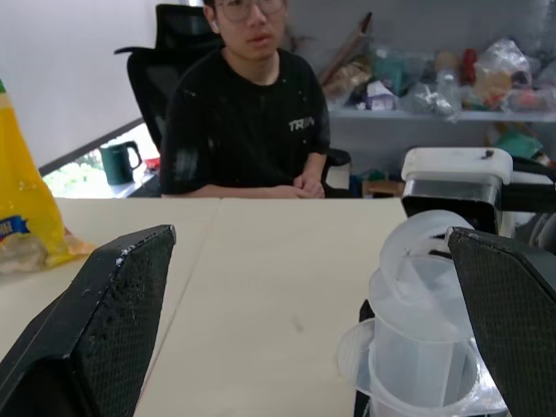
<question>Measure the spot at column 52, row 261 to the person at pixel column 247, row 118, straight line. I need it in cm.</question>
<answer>around 54.7 cm</answer>
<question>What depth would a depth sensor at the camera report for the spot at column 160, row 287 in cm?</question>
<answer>around 9.0 cm</answer>
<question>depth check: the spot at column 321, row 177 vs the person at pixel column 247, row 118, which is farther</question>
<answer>the spot at column 321, row 177</answer>
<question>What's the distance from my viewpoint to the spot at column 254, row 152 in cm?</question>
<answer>around 94.4 cm</answer>
